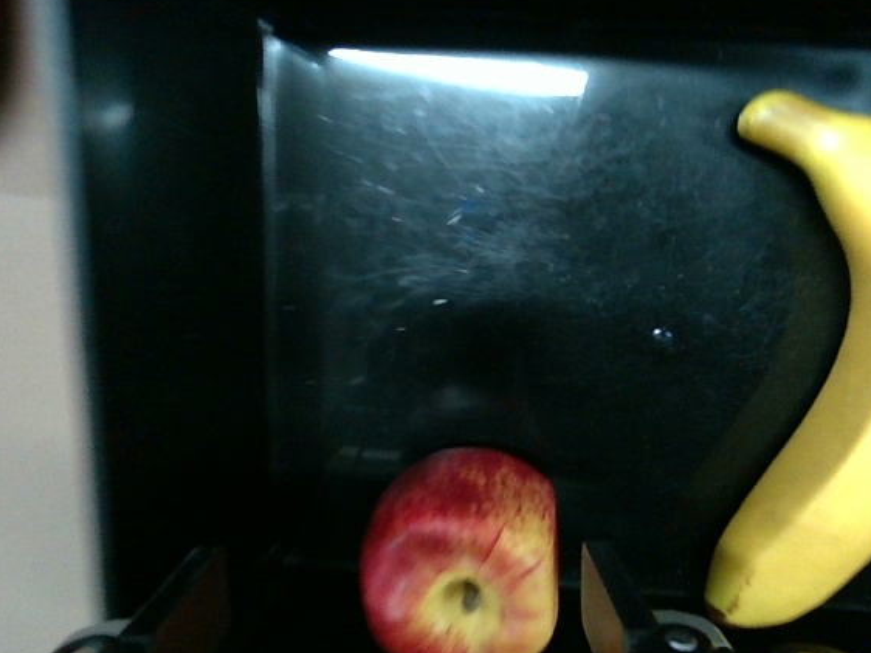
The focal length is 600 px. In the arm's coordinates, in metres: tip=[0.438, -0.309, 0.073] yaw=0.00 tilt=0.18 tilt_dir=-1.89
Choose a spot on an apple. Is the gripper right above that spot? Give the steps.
Apple: pixel (461, 585)
Spot straight below the gripper: (418, 504)
Offset right in the picture ≈ 0.014 m
Offset up in the picture ≈ -0.024 m
Picture right, in the arm's axes = (cos(yaw), sin(yaw)) = (cos(0.00), sin(0.00)) = (1.000, 0.000)
Picture up, in the arm's axes = (-sin(yaw), cos(yaw)) = (0.000, 1.000)
Move = offset right * picture right + offset up * picture up = 0.014 * (1.000, 0.000) + (-0.024) * (0.000, 1.000) = (0.014, -0.024) m
Goal = tip + move = (0.438, -0.309) + (0.014, -0.024) = (0.452, -0.333) m
Length of the move = sqrt(0.014^2 + (-0.024)^2) = 0.028 m
Lined up (within 0.02 m)? 0.028 >= 0.02, so no
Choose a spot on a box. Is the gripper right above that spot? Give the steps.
Box: pixel (413, 231)
Spot straight below the gripper: (418, 504)
Offset right in the picture ≈ -0.004 m
Offset up in the picture ≈ 0.081 m
Picture right, in the arm's axes = (cos(yaw), sin(yaw)) = (cos(0.00), sin(0.00)) = (1.000, 0.000)
Picture up, in the arm's axes = (-sin(yaw), cos(yaw)) = (0.000, 1.000)
Move = offset right * picture right + offset up * picture up = -0.004 * (1.000, 0.000) + 0.081 * (0.000, 1.000) = (-0.004, 0.081) m
Goal = tip + move = (0.438, -0.309) + (-0.004, 0.081) = (0.434, -0.228) m
Length of the move = sqrt((-0.004)^2 + 0.081^2) = 0.081 m
Lined up (within 0.02 m)? 0.081 >= 0.02, so no
